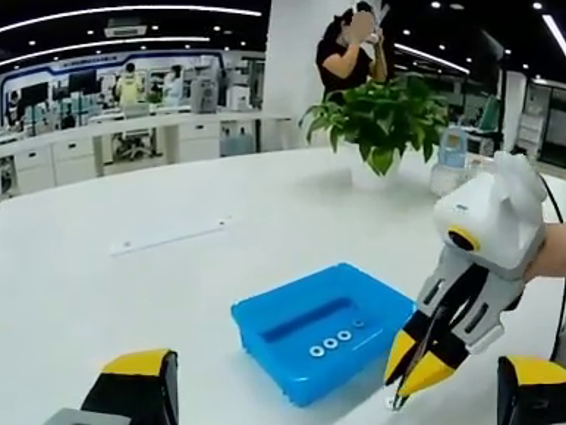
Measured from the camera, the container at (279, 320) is 34.2 cm away.
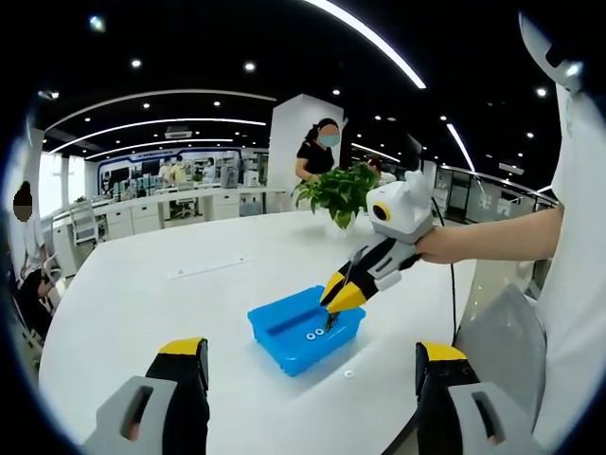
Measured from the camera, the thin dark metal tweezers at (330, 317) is 24.9 cm away.
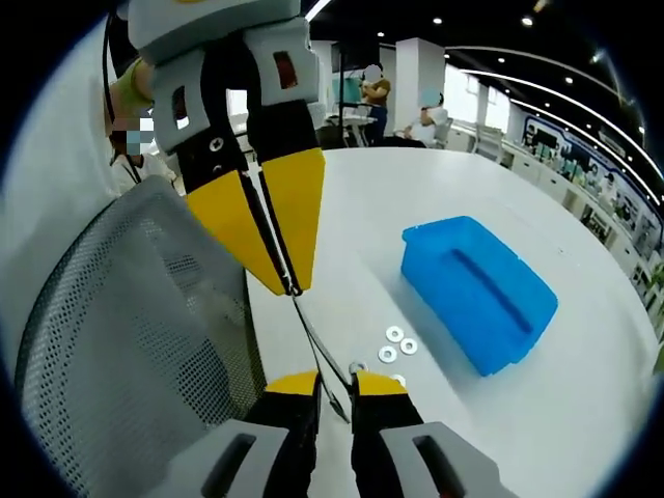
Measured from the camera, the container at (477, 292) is 21.7 cm away.
